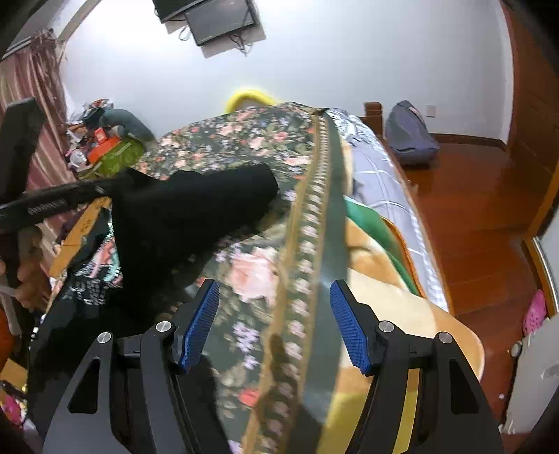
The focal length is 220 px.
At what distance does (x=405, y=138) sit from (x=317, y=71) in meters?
0.661

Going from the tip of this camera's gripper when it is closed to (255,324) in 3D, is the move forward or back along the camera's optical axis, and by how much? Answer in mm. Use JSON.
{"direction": "forward", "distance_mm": 54}

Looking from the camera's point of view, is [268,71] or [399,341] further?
[268,71]

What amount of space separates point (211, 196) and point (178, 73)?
1.507 metres

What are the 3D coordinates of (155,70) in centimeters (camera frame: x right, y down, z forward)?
(-85.2, -116.8, 105.4)

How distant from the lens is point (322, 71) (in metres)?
1.033

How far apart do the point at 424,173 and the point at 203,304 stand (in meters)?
1.360

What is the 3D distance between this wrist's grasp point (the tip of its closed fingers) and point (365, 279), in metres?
0.084

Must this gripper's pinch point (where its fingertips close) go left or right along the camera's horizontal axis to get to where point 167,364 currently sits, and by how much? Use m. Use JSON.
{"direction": "left", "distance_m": 0.036}

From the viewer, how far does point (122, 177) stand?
158mm

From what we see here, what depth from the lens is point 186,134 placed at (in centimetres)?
67.7

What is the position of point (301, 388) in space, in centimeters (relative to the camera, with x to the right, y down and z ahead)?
(2.3, 12.6, 14.0)

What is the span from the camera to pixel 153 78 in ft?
3.621

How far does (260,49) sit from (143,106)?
1.009 meters

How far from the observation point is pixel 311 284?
178mm

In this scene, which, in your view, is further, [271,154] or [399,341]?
[271,154]

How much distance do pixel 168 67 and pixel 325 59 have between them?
105.7 centimetres

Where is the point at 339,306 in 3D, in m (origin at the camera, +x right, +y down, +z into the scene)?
(0.033, 0.038, 0.100)

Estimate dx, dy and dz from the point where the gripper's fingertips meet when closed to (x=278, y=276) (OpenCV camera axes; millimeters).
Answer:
(4, 4, 66)

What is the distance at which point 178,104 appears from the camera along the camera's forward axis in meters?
1.282

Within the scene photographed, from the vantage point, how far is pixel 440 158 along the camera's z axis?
3.456ft

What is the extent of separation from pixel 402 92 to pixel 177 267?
1561 mm

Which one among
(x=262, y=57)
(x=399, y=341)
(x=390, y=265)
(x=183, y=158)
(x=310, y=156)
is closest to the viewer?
(x=399, y=341)

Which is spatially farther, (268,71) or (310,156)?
(268,71)

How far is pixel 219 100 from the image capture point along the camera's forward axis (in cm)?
125.8

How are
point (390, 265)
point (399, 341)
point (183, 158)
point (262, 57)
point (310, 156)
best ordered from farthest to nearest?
point (262, 57) > point (183, 158) > point (310, 156) > point (390, 265) > point (399, 341)

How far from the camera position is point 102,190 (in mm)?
141
